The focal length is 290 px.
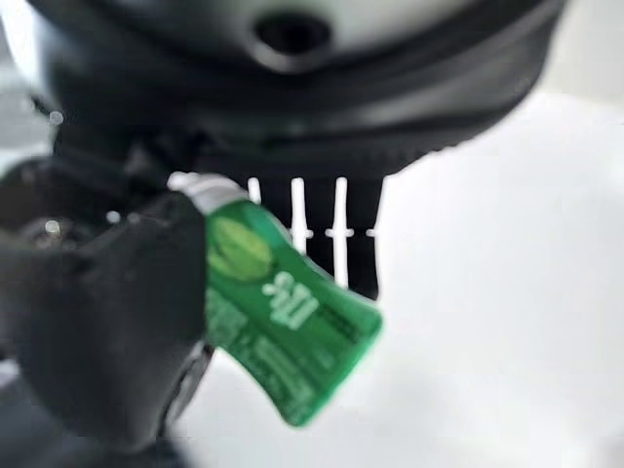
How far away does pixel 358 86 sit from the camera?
0.061m

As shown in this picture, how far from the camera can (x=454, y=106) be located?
0.239ft

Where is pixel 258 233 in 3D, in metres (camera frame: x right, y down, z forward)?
(-0.014, -0.003, 0.080)

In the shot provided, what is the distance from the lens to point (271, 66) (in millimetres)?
54

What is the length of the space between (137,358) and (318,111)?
5.9cm

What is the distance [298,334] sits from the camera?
7.8 cm

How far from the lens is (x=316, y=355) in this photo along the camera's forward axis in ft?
0.273

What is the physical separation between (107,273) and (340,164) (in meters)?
0.057

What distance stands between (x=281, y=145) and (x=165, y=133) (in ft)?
0.076

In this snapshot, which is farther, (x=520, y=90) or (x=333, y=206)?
(x=333, y=206)

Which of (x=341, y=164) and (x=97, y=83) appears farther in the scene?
(x=341, y=164)

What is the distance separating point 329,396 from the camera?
0.092m

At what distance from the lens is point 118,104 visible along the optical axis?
0.168 feet

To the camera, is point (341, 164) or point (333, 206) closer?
point (341, 164)

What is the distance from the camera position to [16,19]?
99 millimetres

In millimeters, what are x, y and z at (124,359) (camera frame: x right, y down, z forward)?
(-33, 20, 52)

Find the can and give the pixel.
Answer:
(284,332)

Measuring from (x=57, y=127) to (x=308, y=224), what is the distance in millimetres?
81
